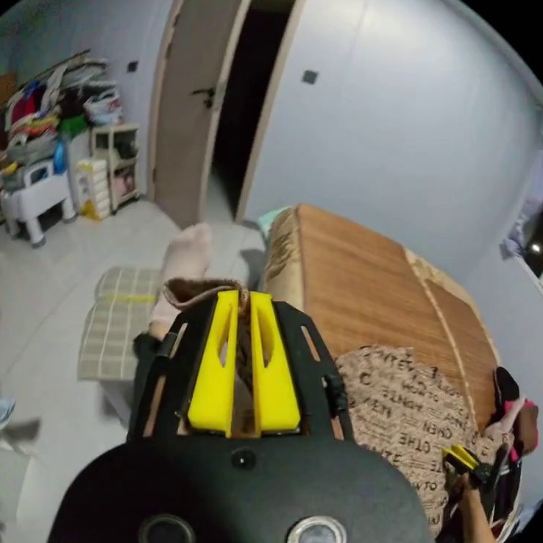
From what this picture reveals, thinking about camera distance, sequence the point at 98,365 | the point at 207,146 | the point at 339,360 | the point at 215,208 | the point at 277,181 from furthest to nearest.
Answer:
1. the point at 215,208
2. the point at 277,181
3. the point at 207,146
4. the point at 339,360
5. the point at 98,365

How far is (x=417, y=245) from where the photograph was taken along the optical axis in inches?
79.35

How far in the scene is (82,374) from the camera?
1.023 feet

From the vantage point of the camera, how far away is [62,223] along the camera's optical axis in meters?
1.52

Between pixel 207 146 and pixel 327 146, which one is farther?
pixel 327 146

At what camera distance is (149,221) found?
1.96 metres

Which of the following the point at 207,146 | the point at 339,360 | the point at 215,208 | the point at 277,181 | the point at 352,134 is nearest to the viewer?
the point at 339,360

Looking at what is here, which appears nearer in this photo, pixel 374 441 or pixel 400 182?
pixel 374 441

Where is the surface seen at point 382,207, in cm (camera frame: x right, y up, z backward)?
(115.4, 67.8, -195.7)

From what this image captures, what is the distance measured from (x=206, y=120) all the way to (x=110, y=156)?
3.579 ft

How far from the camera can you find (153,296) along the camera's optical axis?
22.24 inches

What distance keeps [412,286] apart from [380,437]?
3.148ft

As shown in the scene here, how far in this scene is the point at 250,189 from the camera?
2.19 metres

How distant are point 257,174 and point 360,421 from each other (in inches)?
86.35

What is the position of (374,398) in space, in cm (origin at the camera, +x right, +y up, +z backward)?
(31.2, -35.1, -49.0)

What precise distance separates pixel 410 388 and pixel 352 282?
0.51 m

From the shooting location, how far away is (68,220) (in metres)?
1.53

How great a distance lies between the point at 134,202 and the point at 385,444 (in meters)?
3.00

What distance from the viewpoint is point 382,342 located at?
691 mm

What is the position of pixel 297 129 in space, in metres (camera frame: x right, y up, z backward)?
(0.280, 1.340, -1.735)

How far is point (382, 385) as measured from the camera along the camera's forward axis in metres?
0.54

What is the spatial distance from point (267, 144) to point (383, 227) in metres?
1.46

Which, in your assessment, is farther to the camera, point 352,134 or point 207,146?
point 352,134
